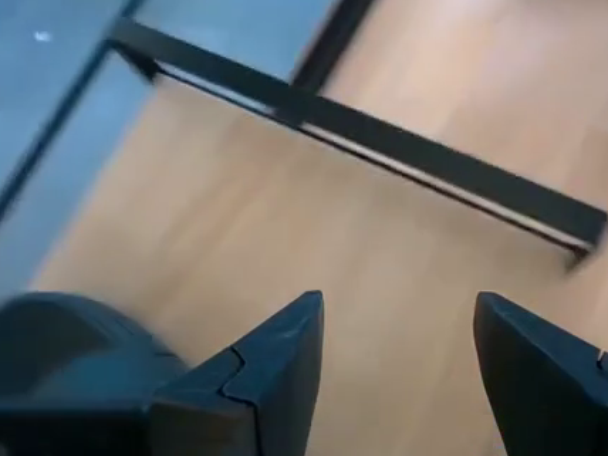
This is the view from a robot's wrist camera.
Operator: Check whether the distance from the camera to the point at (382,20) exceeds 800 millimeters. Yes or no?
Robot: no
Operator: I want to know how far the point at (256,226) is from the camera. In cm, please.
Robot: approx. 18.5 centimeters
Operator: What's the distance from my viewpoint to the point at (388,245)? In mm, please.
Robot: approx. 167 millimeters
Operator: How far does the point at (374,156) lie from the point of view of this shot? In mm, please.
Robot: approx. 180 millimeters
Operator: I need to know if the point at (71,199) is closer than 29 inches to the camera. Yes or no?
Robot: no
